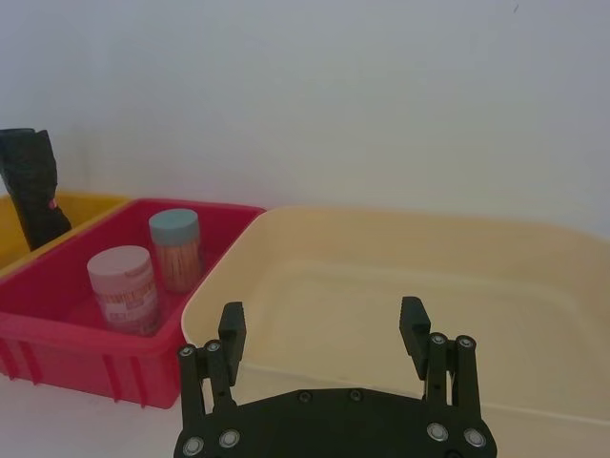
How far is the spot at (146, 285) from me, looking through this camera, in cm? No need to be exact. 32
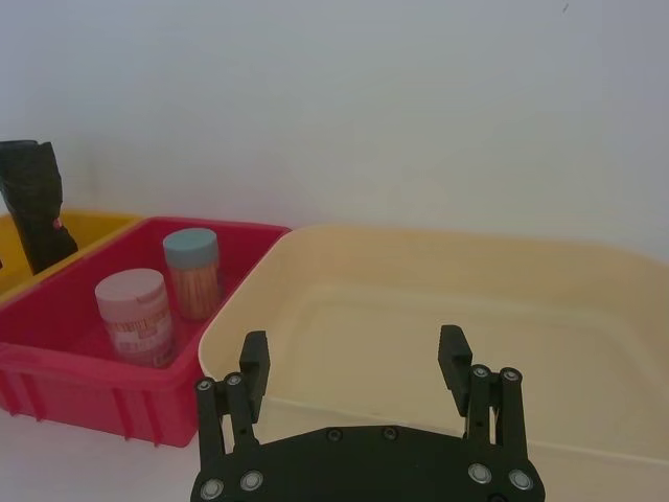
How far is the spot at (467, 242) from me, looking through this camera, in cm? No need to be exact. 41
